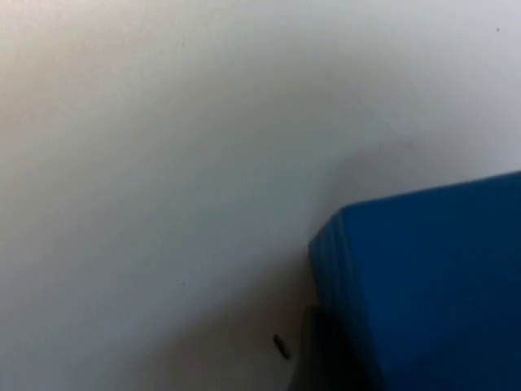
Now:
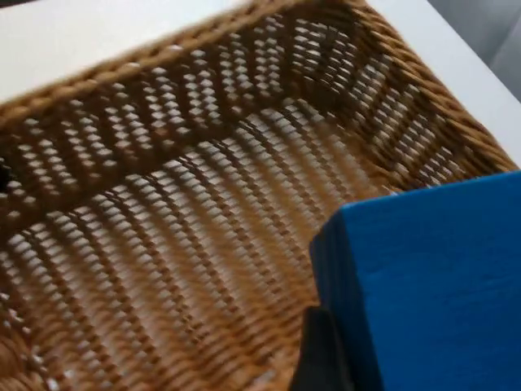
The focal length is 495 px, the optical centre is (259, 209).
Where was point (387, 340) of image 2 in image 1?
moved
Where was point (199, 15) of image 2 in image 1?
out of view
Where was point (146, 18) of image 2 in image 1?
out of view
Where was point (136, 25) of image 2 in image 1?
out of view
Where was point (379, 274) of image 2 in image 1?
moved
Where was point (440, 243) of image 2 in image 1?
moved
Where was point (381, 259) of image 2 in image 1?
moved
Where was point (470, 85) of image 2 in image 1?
out of view
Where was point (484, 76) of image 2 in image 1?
out of view
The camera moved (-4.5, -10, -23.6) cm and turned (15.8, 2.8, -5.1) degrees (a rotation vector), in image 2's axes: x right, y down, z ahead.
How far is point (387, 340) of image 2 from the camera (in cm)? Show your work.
In image 1: it moved, so can't triangulate
Depth by eye ≈ 8.9 cm
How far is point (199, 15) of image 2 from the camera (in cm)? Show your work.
In image 1: out of view, so can't triangulate
Depth by eye ≈ 56.3 cm
